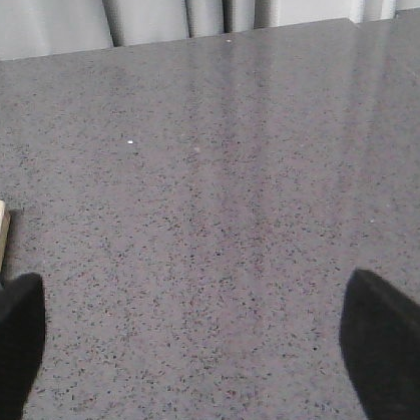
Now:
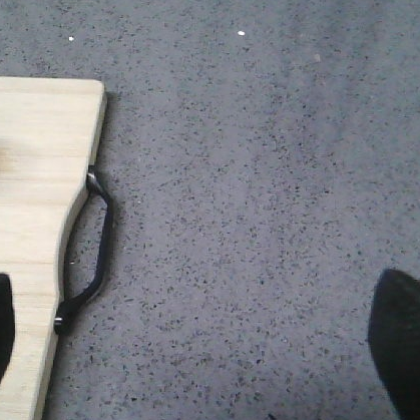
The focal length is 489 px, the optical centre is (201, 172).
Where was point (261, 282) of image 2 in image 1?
[167, 345]
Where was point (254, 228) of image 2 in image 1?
[156, 298]
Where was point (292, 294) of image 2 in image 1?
[197, 349]
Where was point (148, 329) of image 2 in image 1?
[62, 413]
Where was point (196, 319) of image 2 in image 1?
[109, 393]
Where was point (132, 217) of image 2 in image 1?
hidden
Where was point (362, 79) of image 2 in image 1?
[237, 160]
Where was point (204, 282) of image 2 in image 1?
[114, 357]
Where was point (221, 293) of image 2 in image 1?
[130, 363]
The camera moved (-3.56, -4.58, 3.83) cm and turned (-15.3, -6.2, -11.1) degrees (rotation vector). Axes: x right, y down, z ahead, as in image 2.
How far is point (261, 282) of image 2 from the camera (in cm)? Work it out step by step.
In image 1: (167, 345)
Lens distortion: small
Corrected for the turn = (167, 345) rotated by (15.3, 6.2, 11.1) degrees = (202, 204)
Disparity in y = 204 − 282 = -78 px
Pixels from centre = 204 − 172 = 32 px
Depth = (focal length × move down − pixels from centre × move ahead) / disparity = (489 × (-4.58) − 32 × 3.83) / (-78) = (-2239.62 − 122.56) / (-78) = -2362.18 / (-78) = 30.3 cm
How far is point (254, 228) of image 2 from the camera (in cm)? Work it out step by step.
In image 1: (156, 298)
Lens distortion: small
Corrected for the turn = (156, 298) rotated by (15.3, 6.2, 11.1) degrees = (199, 160)
Disparity in y = 160 − 228 = -68 px
Pixels from centre = 160 − 172 = -12 px
Depth = (focal length × move down − pixels from centre × move ahead) / disparity = (489 × (-4.58) − (-12) × 3.83) / (-68) = (-2239.62 − (-45.96)) / (-68) = -2193.66 / (-68) = 32.3 cm
